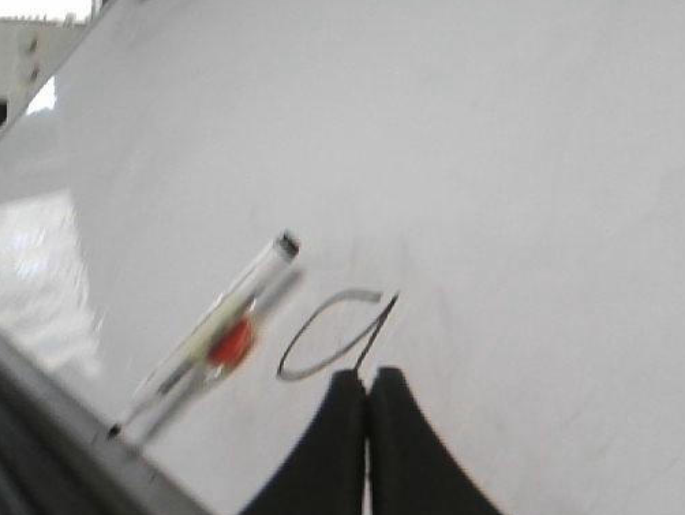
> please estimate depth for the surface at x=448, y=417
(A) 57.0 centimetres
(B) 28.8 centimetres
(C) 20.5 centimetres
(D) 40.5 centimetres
B
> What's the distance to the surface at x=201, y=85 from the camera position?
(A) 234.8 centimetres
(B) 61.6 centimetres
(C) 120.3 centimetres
B
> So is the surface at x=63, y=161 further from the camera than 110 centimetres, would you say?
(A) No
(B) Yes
A
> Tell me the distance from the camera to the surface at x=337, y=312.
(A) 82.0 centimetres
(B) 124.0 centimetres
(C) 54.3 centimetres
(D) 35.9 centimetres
D
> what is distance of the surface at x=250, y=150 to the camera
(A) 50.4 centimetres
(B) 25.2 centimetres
A
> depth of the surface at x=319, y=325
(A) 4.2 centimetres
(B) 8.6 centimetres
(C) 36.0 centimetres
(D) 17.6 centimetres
C
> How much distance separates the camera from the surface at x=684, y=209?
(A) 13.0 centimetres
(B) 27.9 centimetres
B
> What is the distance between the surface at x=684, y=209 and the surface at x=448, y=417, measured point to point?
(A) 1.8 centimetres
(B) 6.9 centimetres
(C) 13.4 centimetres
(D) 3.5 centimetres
C
